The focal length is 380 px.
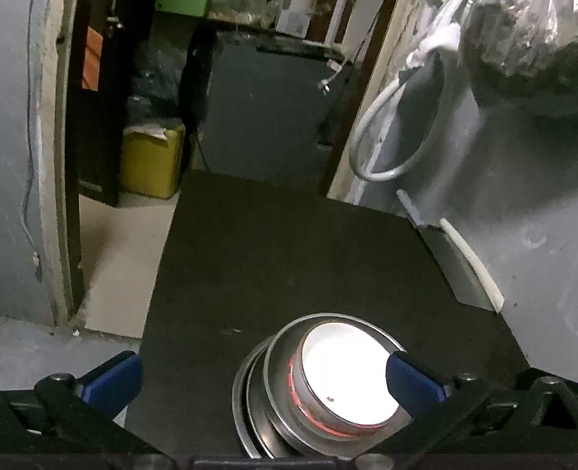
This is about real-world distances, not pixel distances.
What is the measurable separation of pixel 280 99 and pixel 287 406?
1030 millimetres

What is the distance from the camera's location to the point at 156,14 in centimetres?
160.7

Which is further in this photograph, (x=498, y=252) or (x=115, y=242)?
(x=115, y=242)

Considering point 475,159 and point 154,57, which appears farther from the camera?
point 154,57

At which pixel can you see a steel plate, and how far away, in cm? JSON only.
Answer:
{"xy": [245, 401], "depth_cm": 25.5}

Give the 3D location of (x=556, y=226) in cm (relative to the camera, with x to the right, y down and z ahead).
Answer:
(38.1, -2.1, 44.1)

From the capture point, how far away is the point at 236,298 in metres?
0.381

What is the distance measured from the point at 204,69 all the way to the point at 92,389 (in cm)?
154.3

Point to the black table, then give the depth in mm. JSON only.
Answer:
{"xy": [284, 269], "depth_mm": 444}

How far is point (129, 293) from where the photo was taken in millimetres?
1299

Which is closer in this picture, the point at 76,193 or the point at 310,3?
the point at 76,193

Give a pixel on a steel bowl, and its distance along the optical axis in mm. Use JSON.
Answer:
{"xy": [279, 380], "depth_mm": 248}

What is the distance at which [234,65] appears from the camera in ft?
3.465

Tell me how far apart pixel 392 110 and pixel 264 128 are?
0.484 metres

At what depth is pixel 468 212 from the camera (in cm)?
64.7

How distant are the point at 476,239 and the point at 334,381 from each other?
19.08 inches

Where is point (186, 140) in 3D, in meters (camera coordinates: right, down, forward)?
(-0.484, -0.460, 1.742)

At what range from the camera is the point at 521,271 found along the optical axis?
0.495 metres

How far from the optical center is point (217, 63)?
3.451 feet

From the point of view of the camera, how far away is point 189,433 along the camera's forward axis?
24.7 centimetres
